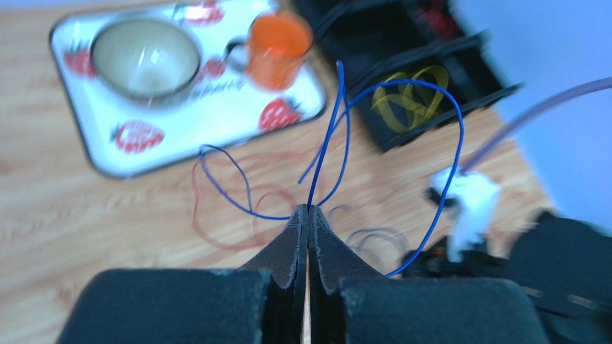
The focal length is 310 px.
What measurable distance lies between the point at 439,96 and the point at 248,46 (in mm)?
348

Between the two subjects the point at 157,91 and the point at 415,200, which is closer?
the point at 157,91

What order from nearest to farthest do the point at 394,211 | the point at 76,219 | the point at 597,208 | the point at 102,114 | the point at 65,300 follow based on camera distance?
the point at 65,300
the point at 76,219
the point at 102,114
the point at 394,211
the point at 597,208

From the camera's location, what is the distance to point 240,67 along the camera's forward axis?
1.598 ft

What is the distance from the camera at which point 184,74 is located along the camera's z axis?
1.437 ft

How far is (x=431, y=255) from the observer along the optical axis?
0.28m

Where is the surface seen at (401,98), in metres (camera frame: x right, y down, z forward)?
(0.166, -0.139, 0.563)

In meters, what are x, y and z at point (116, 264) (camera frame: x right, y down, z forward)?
(-0.236, 0.110, 0.374)

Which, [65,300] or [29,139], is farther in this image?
[29,139]

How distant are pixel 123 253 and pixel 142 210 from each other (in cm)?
5.7

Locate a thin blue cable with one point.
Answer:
(462, 133)

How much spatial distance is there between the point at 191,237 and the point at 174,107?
19.3cm

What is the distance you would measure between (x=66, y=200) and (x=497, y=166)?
2.303 ft

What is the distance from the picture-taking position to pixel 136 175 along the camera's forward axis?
0.41 meters

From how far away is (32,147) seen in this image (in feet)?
1.28

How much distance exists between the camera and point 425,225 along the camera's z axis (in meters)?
0.51

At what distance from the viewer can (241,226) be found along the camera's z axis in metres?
0.43

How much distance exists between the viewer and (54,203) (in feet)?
1.24
